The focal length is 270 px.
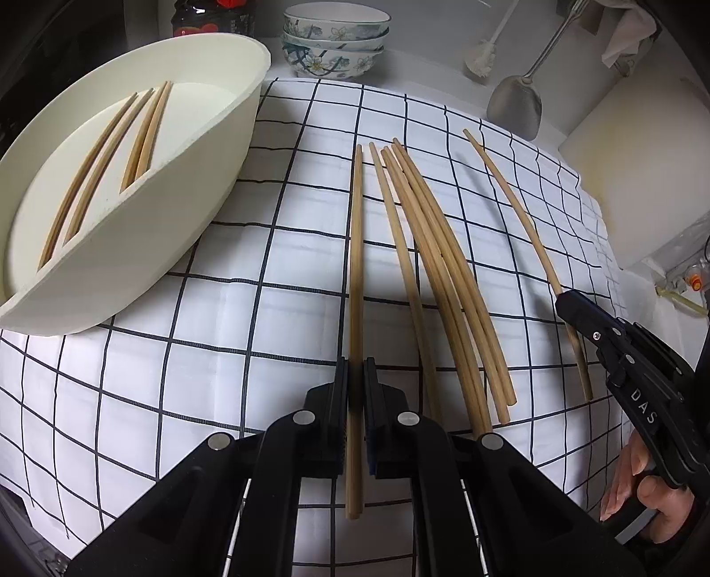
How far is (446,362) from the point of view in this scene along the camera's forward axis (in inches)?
6.04

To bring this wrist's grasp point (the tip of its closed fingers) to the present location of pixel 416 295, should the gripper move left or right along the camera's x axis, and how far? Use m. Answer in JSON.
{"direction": "right", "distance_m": 0.038}

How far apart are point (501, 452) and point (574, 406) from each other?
7.37 inches

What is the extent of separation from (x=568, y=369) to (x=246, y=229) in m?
0.27

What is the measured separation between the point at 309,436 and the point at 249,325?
79 mm

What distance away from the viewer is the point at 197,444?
0.344 ft

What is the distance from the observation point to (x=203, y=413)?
4.41 inches

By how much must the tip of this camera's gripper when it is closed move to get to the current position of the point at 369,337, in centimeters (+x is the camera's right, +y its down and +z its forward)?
(0.8, -1.3, 1.8)

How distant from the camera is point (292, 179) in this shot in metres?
0.18

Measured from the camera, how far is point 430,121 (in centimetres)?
23.2

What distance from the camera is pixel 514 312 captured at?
0.594 feet

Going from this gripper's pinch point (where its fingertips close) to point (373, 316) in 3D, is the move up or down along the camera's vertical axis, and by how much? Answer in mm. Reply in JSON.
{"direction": "up", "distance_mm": 24}

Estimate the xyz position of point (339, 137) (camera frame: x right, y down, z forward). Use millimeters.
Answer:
(-14, -137, 205)

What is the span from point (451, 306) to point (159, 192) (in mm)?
166

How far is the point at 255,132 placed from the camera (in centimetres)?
18.8

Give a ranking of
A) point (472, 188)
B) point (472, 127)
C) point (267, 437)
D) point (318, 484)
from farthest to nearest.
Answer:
point (472, 127) > point (472, 188) > point (318, 484) > point (267, 437)

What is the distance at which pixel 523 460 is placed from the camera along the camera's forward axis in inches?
2.21

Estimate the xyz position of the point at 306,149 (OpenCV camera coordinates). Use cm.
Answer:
(-3.9, -11.7, 19.1)

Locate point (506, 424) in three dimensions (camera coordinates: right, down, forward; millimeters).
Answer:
(101, 84, 147)

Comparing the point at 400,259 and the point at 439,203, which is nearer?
the point at 400,259

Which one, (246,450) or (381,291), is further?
(381,291)

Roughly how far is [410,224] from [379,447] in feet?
0.49

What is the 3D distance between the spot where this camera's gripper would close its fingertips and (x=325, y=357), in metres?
0.02

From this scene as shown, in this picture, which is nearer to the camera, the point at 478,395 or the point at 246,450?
the point at 246,450

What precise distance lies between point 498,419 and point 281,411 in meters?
0.13

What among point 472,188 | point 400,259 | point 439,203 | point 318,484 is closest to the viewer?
point 318,484

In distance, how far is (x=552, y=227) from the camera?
0.789 ft
